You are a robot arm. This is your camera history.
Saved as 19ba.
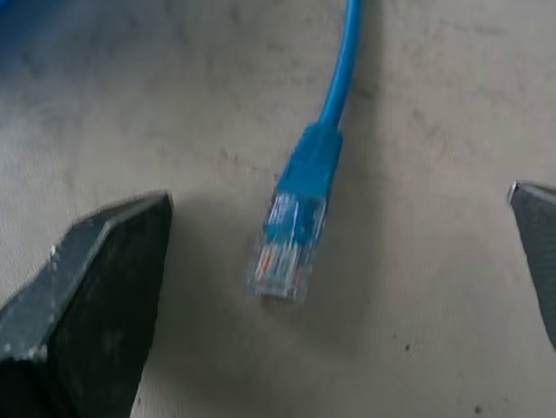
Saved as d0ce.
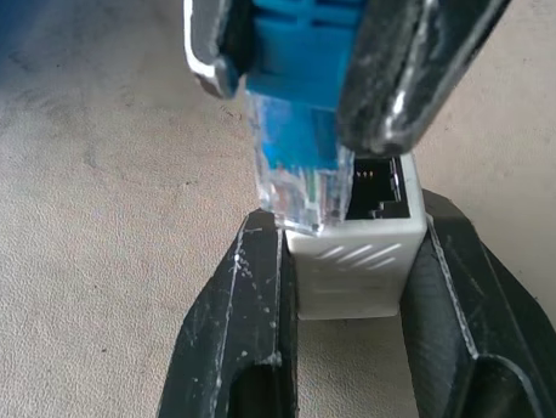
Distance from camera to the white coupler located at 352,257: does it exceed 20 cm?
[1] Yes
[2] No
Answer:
[2]
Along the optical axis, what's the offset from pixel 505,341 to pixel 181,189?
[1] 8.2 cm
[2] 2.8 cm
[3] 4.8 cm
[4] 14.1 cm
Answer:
[3]
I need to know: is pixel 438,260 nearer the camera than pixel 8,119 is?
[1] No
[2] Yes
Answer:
[2]
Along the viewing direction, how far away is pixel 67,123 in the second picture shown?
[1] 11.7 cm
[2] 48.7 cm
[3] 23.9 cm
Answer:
[1]
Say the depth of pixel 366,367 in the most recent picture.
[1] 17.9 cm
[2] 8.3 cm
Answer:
[2]
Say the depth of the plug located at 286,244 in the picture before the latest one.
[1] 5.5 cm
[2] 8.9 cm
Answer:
[2]
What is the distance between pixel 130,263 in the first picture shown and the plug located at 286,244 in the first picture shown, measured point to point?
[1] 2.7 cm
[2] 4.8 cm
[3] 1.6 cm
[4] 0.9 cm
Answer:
[1]
